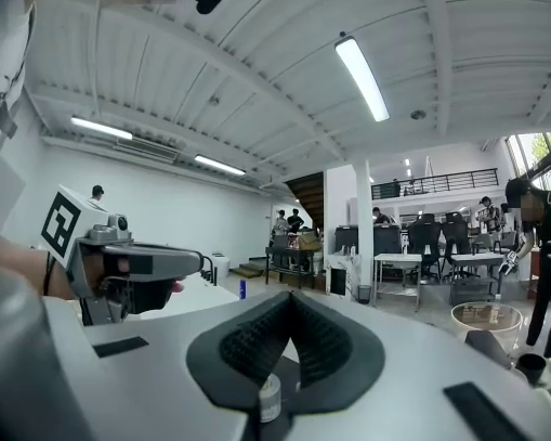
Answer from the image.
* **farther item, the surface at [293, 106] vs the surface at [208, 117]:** the surface at [208, 117]
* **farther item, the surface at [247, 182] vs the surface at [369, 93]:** the surface at [247, 182]
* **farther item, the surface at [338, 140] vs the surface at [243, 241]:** the surface at [243, 241]
